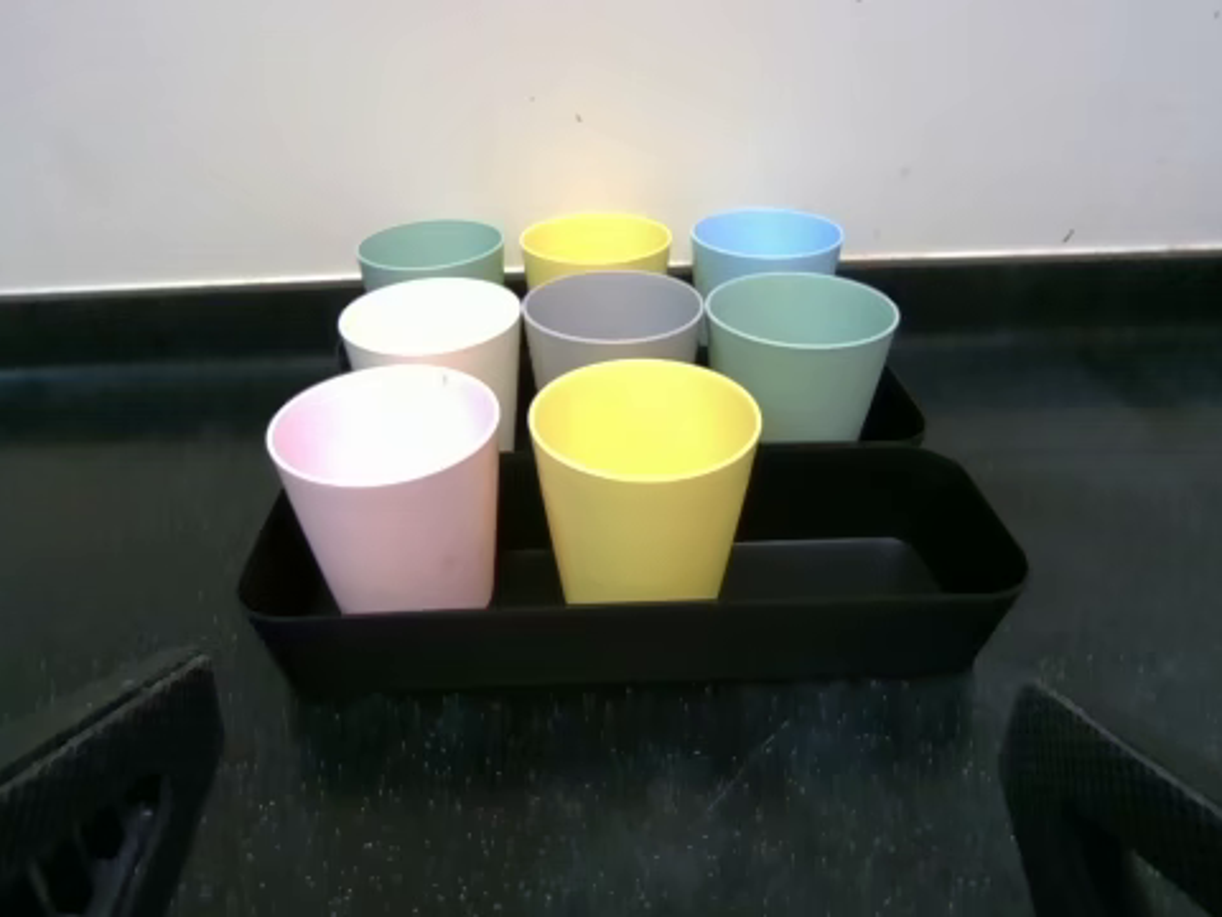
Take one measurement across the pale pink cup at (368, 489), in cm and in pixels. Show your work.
Actual span: about 6.6 cm
Edge pixels: (288, 493), (494, 483)
Apparent span = sqrt((494 - 288)^2 + (493 - 483)^2) = 206 px
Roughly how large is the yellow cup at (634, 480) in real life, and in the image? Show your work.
Actual span: about 6.4 cm
Edge pixels: (540, 484), (746, 476)
Apparent span = sqrt((746 - 540)^2 + (484 - 476)^2) = 206 px
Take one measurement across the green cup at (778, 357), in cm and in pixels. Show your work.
Actual span: about 7.3 cm
Edge pixels: (711, 357), (884, 357)
Apparent span = 884 - 711 = 173 px
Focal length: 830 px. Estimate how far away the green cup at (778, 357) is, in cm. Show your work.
Distance from the camera = focal length * actual span / apparent span = 830 * 7.3 / 173 = 35.0 cm
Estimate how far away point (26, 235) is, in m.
0.50
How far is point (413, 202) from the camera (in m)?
0.49
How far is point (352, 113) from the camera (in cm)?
46.7
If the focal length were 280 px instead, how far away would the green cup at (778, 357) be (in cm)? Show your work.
Distance from the camera = focal length * actual span / apparent span = 280 * 7.3 / 173 = 11.8 cm
